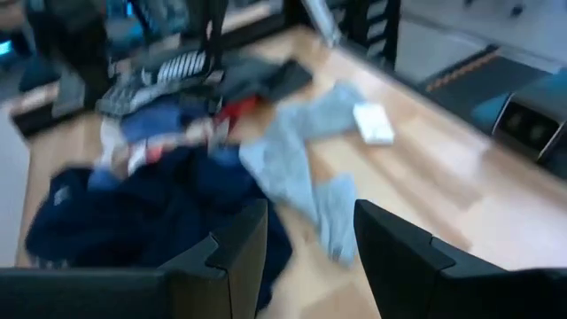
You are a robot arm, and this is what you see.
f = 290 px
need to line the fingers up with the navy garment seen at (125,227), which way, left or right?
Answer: Left for the navy garment seen at (125,227).
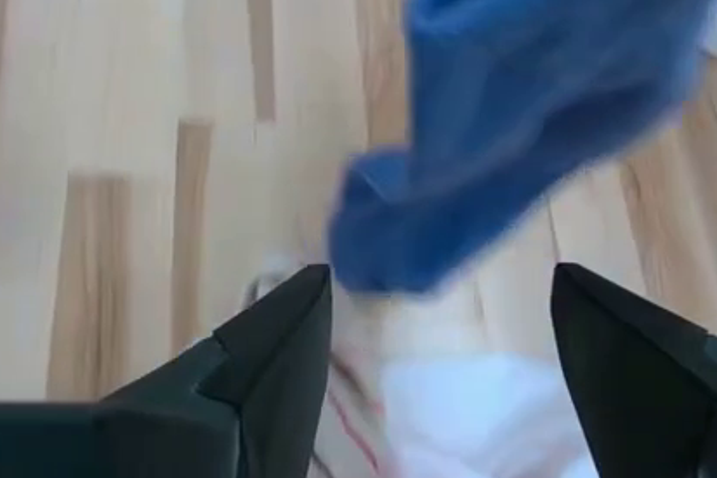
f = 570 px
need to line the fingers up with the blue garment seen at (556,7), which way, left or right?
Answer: Right for the blue garment seen at (556,7).
